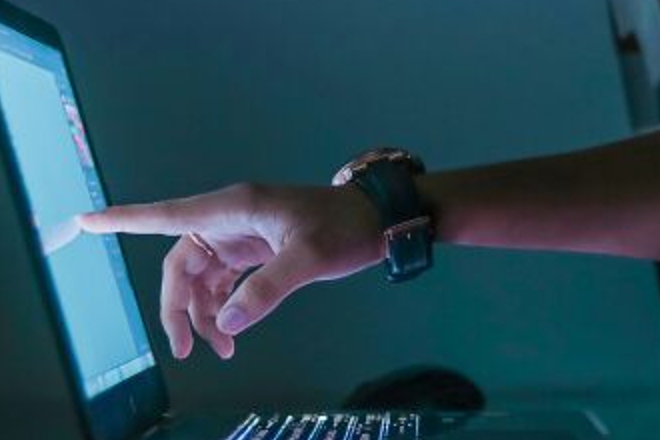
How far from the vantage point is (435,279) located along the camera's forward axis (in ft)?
4.77

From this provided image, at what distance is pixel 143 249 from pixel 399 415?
0.42 m

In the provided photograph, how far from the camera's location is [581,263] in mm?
1459

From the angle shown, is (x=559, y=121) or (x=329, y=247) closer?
(x=329, y=247)

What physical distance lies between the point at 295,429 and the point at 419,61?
541 mm

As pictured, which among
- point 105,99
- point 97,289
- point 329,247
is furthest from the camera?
point 105,99

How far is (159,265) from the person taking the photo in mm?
1433

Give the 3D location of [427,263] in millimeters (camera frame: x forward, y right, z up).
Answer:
(932, 66, -29)

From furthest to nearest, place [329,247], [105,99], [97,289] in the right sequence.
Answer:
1. [105,99]
2. [97,289]
3. [329,247]

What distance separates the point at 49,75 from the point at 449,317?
0.52 metres

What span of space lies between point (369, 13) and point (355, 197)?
0.55m

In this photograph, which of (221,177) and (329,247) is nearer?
(329,247)

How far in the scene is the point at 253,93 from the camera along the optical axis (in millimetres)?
1449

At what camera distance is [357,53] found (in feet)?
4.77

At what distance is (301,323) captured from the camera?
1.45 m

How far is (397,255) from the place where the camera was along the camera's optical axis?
926 mm

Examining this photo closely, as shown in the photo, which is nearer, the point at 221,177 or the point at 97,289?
the point at 97,289

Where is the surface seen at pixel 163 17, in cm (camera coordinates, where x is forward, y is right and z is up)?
(145, -18, 21)

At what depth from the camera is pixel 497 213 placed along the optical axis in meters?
1.00

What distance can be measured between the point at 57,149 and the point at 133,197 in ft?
1.22

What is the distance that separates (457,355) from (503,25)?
353mm

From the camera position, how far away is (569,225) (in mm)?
1037

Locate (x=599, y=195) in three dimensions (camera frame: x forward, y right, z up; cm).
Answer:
(104, 20, 2)
